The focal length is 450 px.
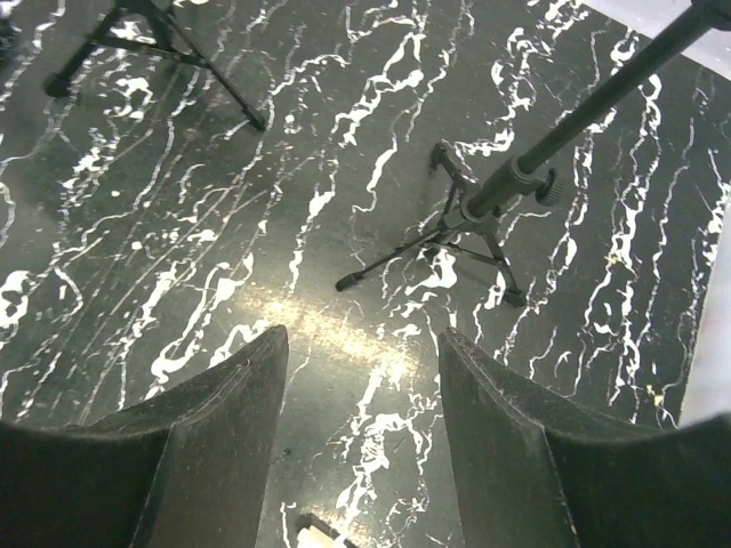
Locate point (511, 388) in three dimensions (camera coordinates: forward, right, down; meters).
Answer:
(0.092, 0.030, 0.023)

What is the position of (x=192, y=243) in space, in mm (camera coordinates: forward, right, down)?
(373, -145, -29)

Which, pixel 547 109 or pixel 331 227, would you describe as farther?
pixel 547 109

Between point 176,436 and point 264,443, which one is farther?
point 264,443

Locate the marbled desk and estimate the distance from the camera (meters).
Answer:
[171, 230], 0.373 meters

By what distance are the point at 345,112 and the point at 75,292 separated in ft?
0.91

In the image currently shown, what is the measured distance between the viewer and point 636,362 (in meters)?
0.42

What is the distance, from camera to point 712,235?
0.46m

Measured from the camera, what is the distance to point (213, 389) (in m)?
0.09

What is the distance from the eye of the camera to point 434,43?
45.2 cm

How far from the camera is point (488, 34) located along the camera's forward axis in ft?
1.52

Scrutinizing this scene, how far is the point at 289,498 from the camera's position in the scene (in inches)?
13.63

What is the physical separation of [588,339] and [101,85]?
494mm

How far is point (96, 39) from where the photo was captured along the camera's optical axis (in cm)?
35.1

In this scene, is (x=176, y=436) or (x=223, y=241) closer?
(x=176, y=436)

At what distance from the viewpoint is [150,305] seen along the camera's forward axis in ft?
1.18

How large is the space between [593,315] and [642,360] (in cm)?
6.3

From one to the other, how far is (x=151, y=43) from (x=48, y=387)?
292mm
